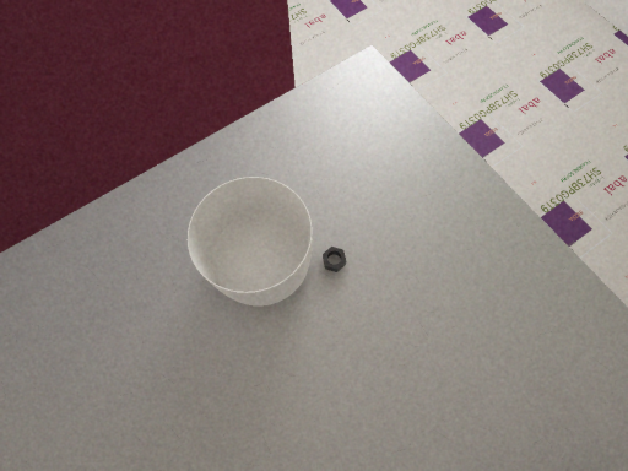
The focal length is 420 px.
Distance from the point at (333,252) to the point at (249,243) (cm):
10.3
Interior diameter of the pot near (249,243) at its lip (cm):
12.7
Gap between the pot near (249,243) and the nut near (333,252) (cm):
1.4
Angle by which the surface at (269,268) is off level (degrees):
0
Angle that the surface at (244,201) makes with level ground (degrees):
86
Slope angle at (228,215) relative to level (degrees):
84
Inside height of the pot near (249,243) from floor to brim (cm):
8.1
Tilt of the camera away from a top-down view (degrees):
21
